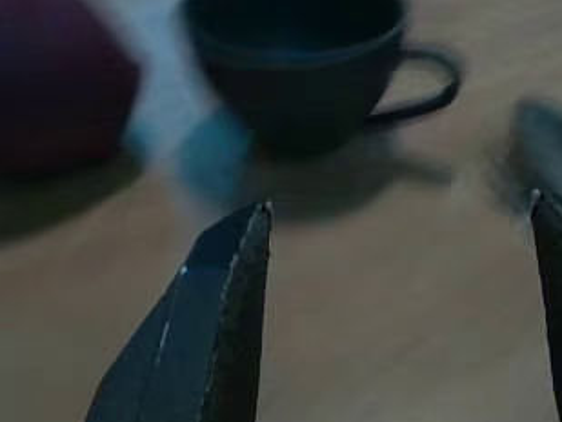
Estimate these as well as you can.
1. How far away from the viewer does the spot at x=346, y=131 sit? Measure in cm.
29.1
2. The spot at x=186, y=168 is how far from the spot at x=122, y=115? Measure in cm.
3.3
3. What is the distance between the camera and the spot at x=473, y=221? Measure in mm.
269
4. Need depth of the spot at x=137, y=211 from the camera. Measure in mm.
285
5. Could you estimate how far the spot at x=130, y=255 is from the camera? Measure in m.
0.268
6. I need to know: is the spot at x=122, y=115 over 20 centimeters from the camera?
yes
